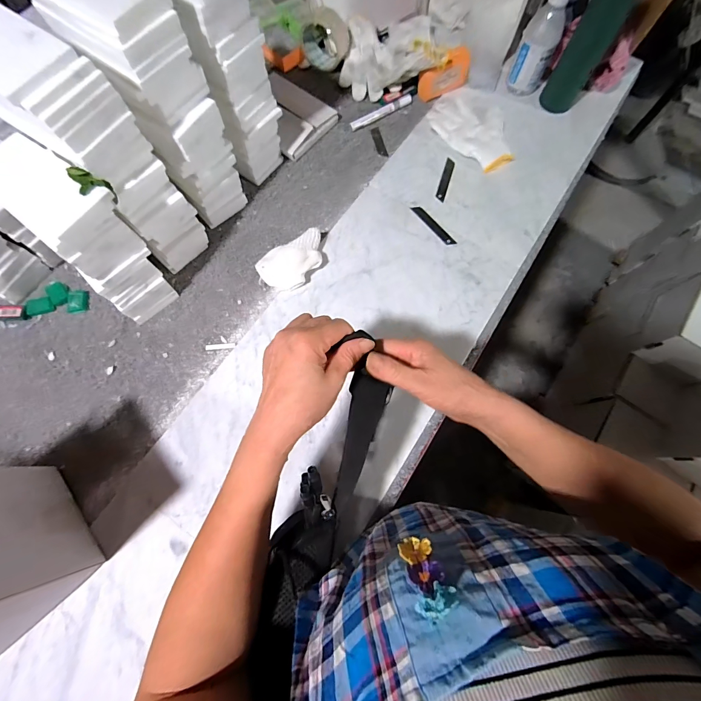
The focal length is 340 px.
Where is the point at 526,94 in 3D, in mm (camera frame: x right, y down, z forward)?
(366, -533, 717)

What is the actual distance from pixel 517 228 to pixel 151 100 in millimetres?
577

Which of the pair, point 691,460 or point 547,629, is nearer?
point 547,629

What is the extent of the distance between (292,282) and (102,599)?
49.0cm

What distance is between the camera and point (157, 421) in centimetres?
50.3

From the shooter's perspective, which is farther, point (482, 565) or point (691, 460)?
point (691, 460)

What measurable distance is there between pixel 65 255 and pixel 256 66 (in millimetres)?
368

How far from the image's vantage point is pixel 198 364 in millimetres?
533

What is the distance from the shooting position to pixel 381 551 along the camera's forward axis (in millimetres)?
280

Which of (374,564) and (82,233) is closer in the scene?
(374,564)

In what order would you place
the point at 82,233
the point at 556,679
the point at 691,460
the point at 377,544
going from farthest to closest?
1. the point at 691,460
2. the point at 82,233
3. the point at 377,544
4. the point at 556,679

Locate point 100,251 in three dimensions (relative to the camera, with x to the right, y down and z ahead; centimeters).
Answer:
(-30.8, -12.2, 42.4)

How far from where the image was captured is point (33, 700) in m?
0.404

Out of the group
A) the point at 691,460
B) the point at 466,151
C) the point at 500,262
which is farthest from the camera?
the point at 691,460

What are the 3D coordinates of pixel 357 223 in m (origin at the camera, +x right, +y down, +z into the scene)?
(0.012, -0.223, 0.605)

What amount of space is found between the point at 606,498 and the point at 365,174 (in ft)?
1.997

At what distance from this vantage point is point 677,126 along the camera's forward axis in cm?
193.2

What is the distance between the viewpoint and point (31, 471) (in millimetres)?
433

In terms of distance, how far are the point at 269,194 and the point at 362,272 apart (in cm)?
24.0

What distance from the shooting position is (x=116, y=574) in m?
0.440

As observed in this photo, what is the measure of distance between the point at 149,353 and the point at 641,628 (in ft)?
1.968

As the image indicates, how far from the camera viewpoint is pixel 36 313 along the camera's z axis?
561 mm

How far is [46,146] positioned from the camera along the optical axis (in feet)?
1.255
